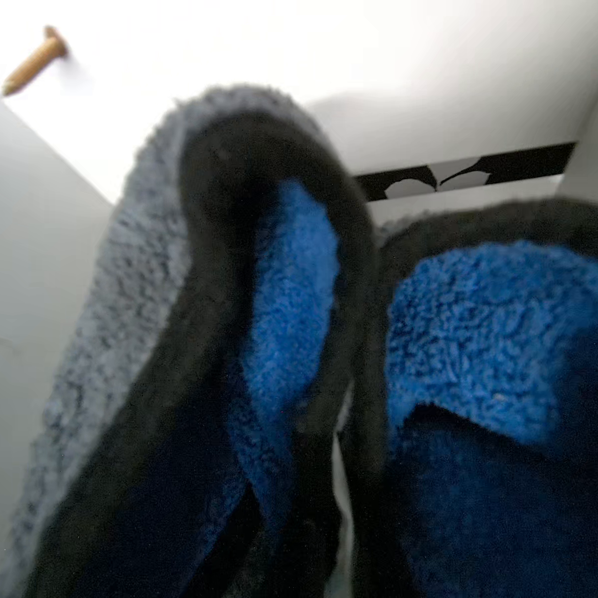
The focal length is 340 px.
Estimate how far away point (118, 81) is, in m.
0.090
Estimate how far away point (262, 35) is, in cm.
7.8
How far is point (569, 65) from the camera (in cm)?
7.2
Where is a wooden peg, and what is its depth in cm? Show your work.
Pixel: (36, 61)
Endpoints: (17, 92), (60, 35)
Apparent span = √((60 − 17)² + (92 − 35)²) = 71 px
Physical span ≈ 1.6 cm
Distance = focal length × physical span / apparent span = 340 × 1.6 / 71 = 7.7 cm
